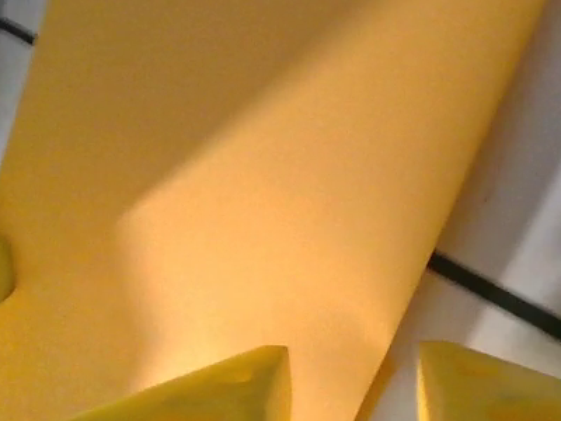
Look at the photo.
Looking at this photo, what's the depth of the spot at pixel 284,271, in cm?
11.2 cm
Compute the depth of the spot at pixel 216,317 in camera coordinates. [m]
0.122 m
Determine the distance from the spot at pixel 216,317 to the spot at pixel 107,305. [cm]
3.1 cm
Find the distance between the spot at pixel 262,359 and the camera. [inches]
3.4 in
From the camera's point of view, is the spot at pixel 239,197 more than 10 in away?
No
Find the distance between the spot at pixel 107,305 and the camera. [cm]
13.7 cm
